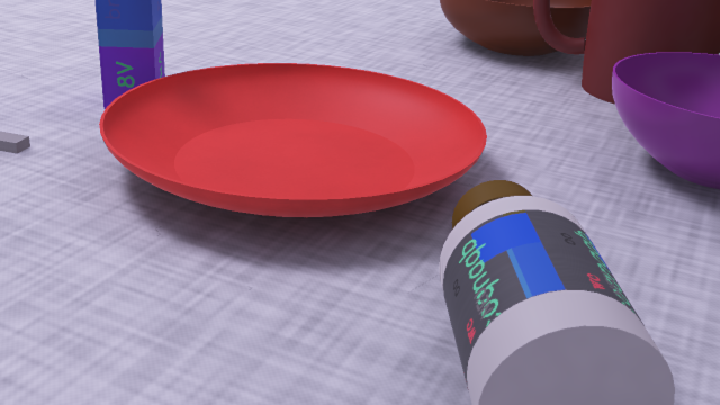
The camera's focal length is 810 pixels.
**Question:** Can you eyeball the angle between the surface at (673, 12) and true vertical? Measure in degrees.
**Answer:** 1

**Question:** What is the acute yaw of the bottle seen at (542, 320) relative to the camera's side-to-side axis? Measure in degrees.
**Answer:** 87

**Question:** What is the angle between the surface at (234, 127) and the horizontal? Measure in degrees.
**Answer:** 2

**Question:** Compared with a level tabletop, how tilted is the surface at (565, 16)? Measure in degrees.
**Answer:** 86

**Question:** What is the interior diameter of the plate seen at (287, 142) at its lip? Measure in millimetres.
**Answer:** 165

